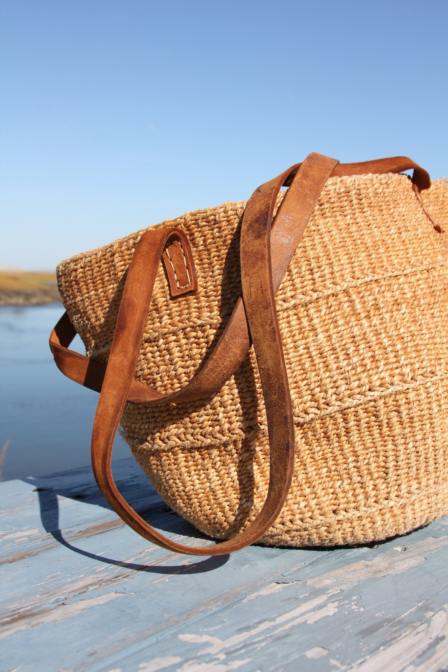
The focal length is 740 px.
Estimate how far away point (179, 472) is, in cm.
63.3
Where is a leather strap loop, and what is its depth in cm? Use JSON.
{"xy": [230, 344], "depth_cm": 55.5}
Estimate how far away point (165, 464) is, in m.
0.638
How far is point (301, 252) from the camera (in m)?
0.591
